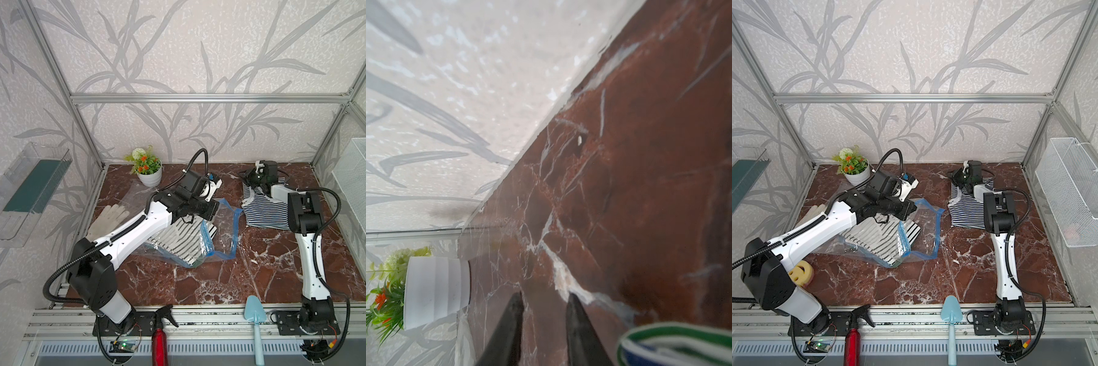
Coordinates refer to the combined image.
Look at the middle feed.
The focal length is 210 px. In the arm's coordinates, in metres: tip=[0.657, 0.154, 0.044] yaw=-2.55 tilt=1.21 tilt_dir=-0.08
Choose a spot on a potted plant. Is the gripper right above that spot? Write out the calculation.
Potted plant: pixel (436, 291)
Spot straight below the gripper: (588, 293)
Offset right in the picture ≈ -0.374 m
Offset up in the picture ≈ -0.096 m
Picture right, in the arm's axes = (cos(yaw), sin(yaw)) = (cos(-2.55), sin(-2.55)) = (-0.830, -0.558)
Picture up, in the arm's axes = (-sin(yaw), cos(yaw)) = (0.558, -0.830)
Move = offset right * picture right + offset up * picture up = -0.374 * (-0.830, -0.558) + (-0.096) * (0.558, -0.830) = (0.257, 0.288) m
New position = tip + move = (0.657, 0.154) + (0.257, 0.288) = (0.914, 0.442) m
Length of the move = sqrt(0.257^2 + 0.288^2) = 0.386 m
Lined up (within 0.02 m)? 0.386 >= 0.02, so no
